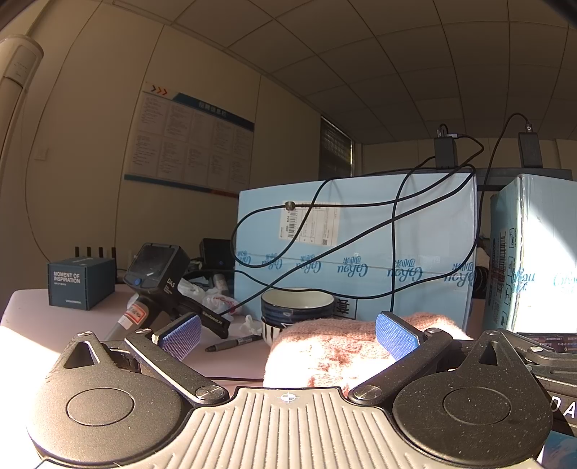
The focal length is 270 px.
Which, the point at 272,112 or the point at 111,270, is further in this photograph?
the point at 272,112

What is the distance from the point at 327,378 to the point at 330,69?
278.1 cm

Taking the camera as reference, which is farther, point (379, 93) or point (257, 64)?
point (379, 93)

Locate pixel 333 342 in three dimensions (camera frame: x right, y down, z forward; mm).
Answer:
(42, 88, 241)

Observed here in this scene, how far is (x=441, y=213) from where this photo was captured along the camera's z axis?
32.5 centimetres

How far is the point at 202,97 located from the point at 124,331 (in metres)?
2.152

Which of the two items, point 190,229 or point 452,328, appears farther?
point 190,229

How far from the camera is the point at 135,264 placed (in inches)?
13.68

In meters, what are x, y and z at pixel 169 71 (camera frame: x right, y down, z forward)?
(-0.927, -1.378, 1.611)

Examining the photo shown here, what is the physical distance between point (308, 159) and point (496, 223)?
9.505ft

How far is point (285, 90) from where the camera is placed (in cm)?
266.7

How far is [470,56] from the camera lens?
150.3 centimetres

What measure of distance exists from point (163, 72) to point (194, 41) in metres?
0.480

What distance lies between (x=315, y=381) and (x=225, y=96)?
243.0 cm

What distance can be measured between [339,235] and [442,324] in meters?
0.231

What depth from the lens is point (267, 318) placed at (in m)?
0.384

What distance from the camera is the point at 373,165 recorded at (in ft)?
13.161

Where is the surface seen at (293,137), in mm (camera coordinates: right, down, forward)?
(50, -1244, 2829)

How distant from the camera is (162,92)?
1.606 meters

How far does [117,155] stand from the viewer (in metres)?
1.427

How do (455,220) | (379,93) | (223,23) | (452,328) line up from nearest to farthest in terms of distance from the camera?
(452,328)
(455,220)
(223,23)
(379,93)

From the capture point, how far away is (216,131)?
6.678 ft

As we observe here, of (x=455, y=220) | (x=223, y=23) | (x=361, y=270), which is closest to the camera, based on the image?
(x=455, y=220)
